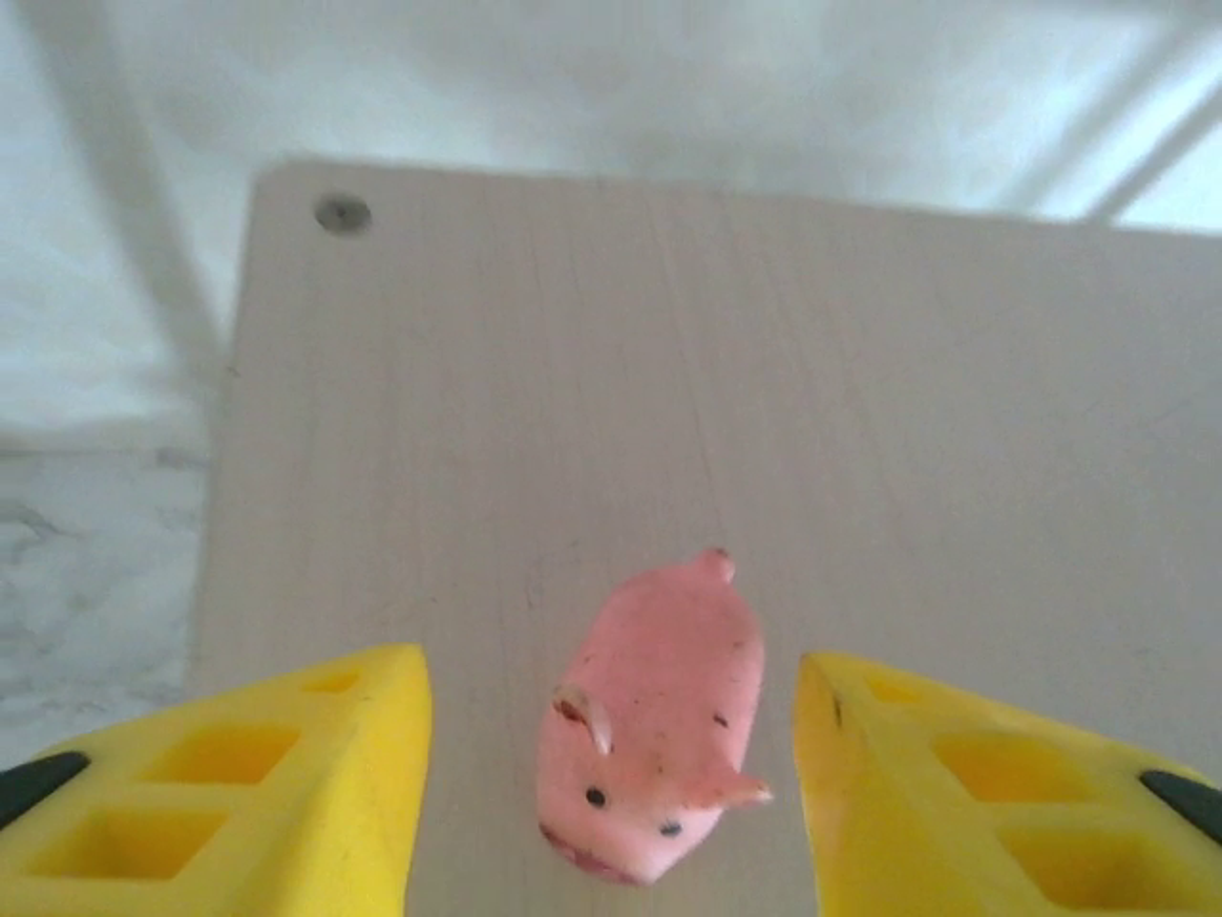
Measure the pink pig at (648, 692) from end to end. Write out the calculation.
True size: about 4.5 cm
Opposite edges: (642, 573), (658, 876)
Size in pixels = sqrt((658 - 642)^2 + (876 - 573)^2) = 303 px
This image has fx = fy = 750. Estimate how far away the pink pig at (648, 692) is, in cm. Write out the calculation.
Distance from the camera = focal length * true size / size in pixels = 750 * 4.5 / 303 = 11.1 cm
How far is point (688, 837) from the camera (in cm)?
10.4
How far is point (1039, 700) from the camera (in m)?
0.15
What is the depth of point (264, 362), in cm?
15.0
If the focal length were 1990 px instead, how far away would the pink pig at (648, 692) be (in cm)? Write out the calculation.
Distance from the camera = focal length * true size / size in pixels = 1990 * 4.5 / 303 = 29.6 cm
